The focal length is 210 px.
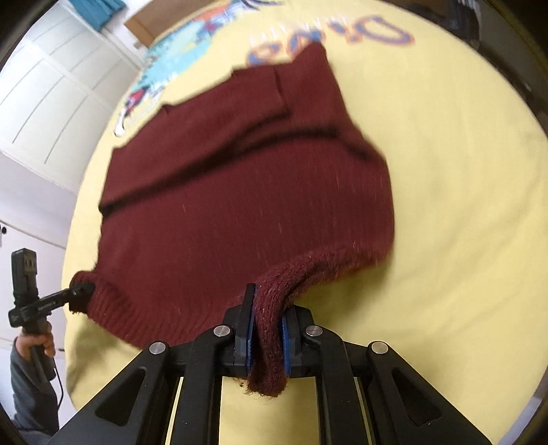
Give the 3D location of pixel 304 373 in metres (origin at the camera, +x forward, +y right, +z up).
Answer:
(0.064, 0.012, -0.051)

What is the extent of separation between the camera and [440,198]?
14.2 centimetres

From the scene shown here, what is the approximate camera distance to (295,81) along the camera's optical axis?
8.63 inches

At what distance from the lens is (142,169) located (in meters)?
0.315

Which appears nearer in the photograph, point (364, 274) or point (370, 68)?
point (364, 274)

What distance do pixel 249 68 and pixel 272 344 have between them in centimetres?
38.3

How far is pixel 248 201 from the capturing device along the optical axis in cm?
20.6

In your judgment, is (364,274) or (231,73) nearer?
(364,274)

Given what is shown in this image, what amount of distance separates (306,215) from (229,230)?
0.076 m

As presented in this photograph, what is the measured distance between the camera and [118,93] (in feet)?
3.517

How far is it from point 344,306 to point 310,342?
9.2cm

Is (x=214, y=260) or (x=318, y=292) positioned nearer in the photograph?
(x=318, y=292)

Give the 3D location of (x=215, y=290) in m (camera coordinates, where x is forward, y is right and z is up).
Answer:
(0.195, -0.054, -0.054)

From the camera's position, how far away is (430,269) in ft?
0.432

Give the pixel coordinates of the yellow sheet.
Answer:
(462, 239)

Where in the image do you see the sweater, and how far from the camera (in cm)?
[239,205], 20.9 cm

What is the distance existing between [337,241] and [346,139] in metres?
0.103

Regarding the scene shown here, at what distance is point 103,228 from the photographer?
33.3 centimetres

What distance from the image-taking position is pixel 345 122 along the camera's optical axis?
0.182 metres
